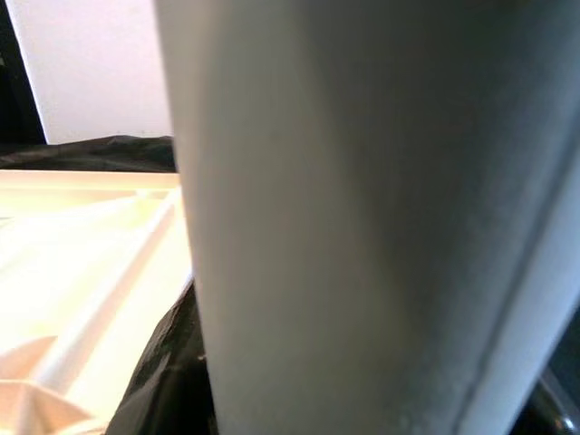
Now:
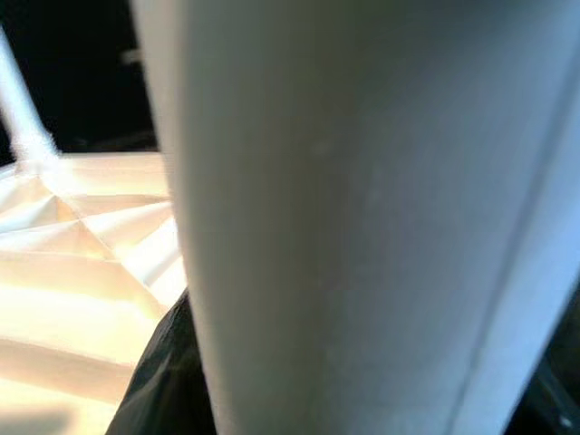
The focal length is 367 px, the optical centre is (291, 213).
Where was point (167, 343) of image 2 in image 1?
on the gripper
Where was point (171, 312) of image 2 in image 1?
on the gripper
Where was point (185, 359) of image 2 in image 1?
on the gripper
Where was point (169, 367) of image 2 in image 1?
on the gripper
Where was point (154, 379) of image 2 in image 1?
on the gripper
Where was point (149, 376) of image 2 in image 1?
on the gripper
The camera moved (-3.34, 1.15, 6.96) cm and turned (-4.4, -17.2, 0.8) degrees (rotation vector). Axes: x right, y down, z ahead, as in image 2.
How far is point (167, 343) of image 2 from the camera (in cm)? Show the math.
In image 1: it moves with the camera, so can't triangulate
Depth ≈ 6.5 cm
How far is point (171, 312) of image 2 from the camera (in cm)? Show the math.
In image 1: it moves with the camera, so can't triangulate
Depth ≈ 7.0 cm
